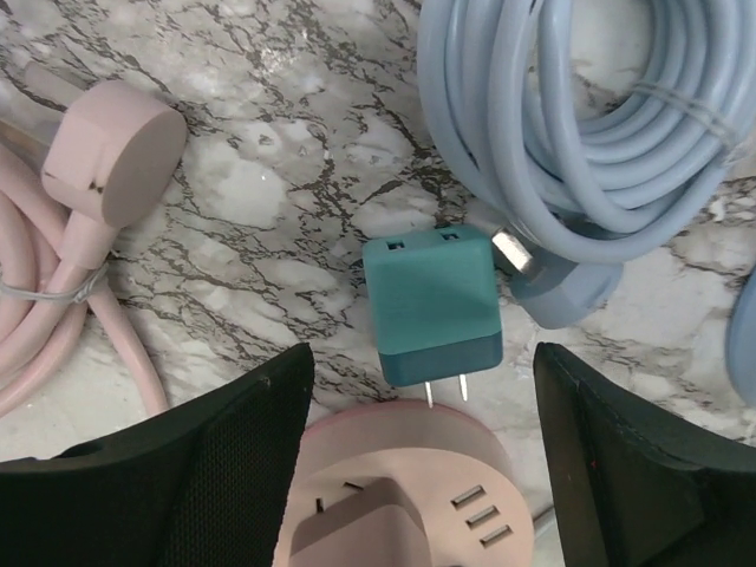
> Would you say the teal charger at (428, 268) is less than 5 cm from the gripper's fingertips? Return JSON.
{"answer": true}
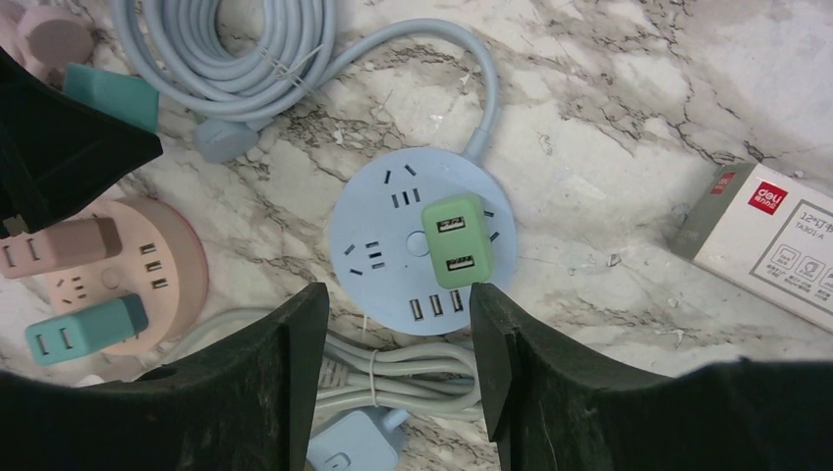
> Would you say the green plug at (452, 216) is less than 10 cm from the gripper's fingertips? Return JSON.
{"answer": true}
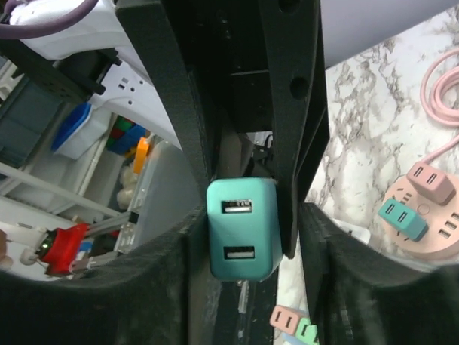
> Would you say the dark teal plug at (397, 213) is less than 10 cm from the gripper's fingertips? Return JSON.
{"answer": false}
